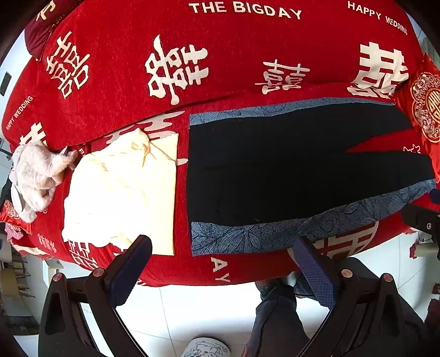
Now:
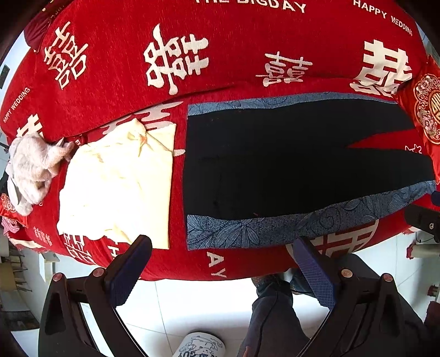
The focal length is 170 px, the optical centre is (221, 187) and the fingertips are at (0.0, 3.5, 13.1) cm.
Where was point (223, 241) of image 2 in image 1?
[226, 247]
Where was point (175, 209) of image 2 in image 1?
[179, 217]
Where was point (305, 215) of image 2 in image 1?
[305, 220]
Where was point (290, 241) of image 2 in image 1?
[291, 245]
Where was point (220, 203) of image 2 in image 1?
[222, 210]
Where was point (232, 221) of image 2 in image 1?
[235, 227]
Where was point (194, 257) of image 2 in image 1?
[198, 263]
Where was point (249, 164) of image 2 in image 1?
[249, 172]
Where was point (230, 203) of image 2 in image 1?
[232, 211]
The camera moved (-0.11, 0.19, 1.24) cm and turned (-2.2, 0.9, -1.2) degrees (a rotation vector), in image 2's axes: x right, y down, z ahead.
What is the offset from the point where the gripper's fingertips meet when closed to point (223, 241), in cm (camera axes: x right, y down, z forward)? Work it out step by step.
In image 1: (226, 247)
Lens distortion: small
With the camera's turn undone = (226, 247) rotated by (2.2, -0.9, 1.2) degrees = (222, 240)
Parallax in x = 222 - 223 = -1 px, too small to triangulate
Estimated depth ~ 30.0 cm
Right of the camera ~ 0.3 cm
Down from the camera ~ 10.0 cm
Offset = (right, down, depth) - fingertips = (0.3, 10.0, 30.0) - (0.0, 3.5, 13.1) = (0.3, 6.5, 16.9) cm
Is that point where the fingertips would close? no
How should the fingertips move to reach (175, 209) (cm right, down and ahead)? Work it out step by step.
In image 1: (179, 217)
Lens distortion: small
With the camera's turn undone = (179, 217) rotated by (2.2, -0.9, 1.2) degrees = (176, 210)
Parallax in x = 176 - 175 = 1 px, too small to triangulate
Estimated depth ~ 34.5 cm
Right of the camera ~ -9.7 cm
Down from the camera ~ 4.8 cm
Offset = (right, down, depth) - fingertips = (-9.7, 4.8, 34.5) - (0.0, 3.5, 13.1) = (-9.7, 1.3, 21.4) cm
Is that point where the fingertips would close? no
